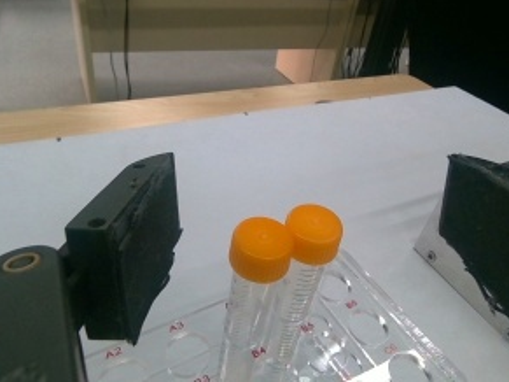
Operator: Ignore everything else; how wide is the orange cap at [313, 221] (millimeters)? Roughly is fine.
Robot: 18 mm
